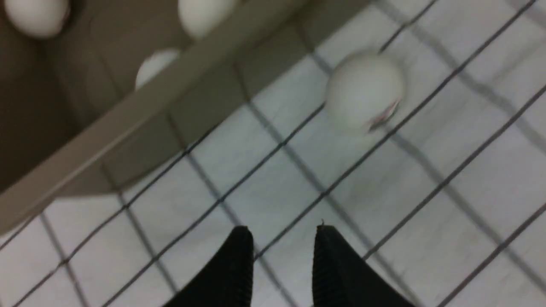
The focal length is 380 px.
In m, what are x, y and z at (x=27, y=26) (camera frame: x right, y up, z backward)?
(-0.152, 0.082, -0.238)

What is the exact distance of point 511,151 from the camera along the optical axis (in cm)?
18.2

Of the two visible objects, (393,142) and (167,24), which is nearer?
(393,142)

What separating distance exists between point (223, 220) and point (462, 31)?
0.160 m

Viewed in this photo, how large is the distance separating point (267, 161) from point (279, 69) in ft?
0.169

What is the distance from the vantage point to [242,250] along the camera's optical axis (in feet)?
0.323

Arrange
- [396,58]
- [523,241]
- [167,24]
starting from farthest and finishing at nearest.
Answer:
[167,24] > [396,58] > [523,241]

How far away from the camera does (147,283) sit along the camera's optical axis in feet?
0.717

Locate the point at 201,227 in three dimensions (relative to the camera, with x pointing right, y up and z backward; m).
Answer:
(-0.041, -0.039, -0.217)

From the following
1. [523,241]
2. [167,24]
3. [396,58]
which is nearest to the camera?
[523,241]

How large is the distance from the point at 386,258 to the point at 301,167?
2.45 inches

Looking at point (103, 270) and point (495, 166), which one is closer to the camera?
point (495, 166)

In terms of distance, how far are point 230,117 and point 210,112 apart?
26 mm

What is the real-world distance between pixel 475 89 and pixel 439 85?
0.017 meters

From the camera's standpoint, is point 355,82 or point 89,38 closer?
point 355,82

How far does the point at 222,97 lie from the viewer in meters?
0.194

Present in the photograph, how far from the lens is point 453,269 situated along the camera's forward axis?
17.9 cm

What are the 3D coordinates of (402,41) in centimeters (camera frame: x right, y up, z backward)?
(6.7, 6.2, -20.5)

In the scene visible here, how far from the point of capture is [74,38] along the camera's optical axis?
0.859ft

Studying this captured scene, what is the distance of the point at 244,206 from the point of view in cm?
21.3

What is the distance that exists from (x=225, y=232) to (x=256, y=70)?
0.089 meters

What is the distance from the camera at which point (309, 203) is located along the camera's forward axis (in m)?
0.203

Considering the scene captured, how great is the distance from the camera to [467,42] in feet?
0.642
